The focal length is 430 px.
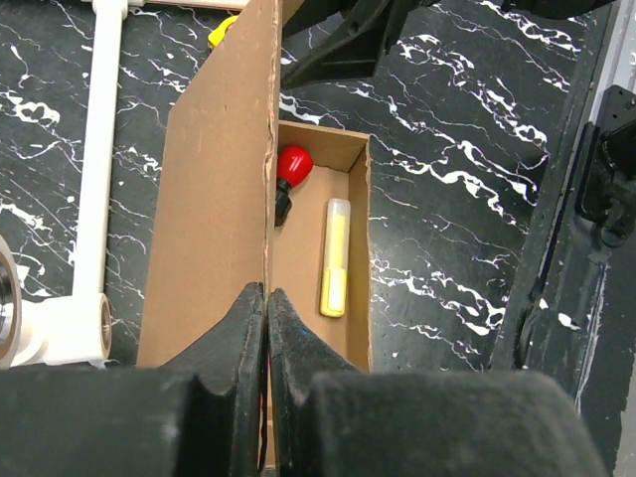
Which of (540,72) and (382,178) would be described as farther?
(540,72)

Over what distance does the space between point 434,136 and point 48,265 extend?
43.1cm

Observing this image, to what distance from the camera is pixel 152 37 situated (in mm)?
452

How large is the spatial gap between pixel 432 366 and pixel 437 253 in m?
0.117

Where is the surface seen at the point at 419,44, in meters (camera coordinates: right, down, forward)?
(0.124, -0.240, 0.547)

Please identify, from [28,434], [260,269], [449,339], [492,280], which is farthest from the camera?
[492,280]

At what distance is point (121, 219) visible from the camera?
39.3 cm

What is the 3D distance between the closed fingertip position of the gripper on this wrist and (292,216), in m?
0.296

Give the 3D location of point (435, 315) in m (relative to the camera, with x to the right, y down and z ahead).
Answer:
(0.120, 0.079, 0.455)

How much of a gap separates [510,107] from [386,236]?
247mm

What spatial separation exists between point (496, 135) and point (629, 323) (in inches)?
10.16

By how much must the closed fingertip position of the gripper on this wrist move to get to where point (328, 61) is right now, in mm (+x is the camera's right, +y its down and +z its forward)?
(27, -165, 209)

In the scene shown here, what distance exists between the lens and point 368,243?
1.360 ft

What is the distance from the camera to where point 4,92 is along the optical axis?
393mm

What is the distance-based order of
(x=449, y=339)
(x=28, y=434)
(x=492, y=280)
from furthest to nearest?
(x=492, y=280)
(x=449, y=339)
(x=28, y=434)

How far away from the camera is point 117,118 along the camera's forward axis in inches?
16.45

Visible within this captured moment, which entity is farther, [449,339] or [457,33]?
[457,33]

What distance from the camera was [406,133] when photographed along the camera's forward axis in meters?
0.506

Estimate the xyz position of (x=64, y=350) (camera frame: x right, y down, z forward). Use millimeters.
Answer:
(-135, 60, 214)

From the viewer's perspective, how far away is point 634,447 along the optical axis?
475 mm

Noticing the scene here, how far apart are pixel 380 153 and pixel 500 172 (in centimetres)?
14.9

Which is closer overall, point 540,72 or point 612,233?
point 612,233

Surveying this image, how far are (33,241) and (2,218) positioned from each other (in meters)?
0.037

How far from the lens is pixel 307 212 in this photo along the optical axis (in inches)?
17.54

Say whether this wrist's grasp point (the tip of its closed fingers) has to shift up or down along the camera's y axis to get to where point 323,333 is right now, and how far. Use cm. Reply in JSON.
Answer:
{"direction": "down", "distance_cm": 7.2}

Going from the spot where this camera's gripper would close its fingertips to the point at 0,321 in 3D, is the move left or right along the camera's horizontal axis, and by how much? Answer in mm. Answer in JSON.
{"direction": "left", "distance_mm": 65}

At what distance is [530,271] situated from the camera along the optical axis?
19.83 inches
